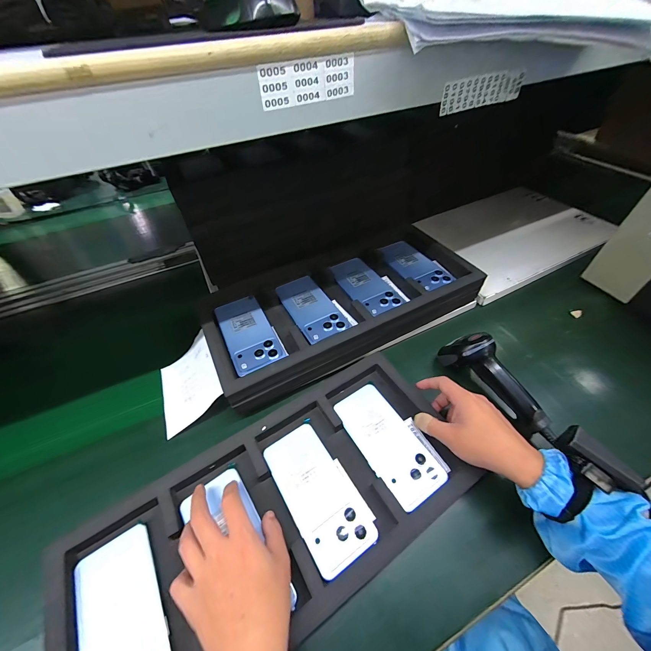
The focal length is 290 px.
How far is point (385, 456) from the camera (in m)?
0.396
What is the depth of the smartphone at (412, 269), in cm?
54.6
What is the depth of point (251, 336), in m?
0.465
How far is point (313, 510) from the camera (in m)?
0.357
